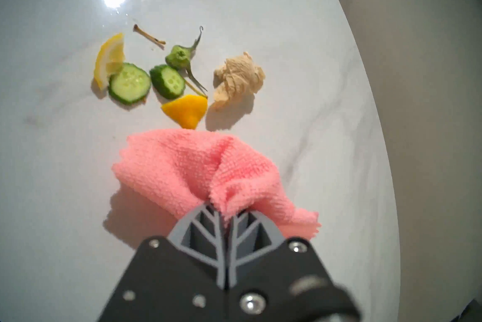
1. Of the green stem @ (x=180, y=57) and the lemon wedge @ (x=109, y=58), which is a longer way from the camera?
The green stem.
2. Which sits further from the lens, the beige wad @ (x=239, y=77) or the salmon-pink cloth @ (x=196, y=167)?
The beige wad.
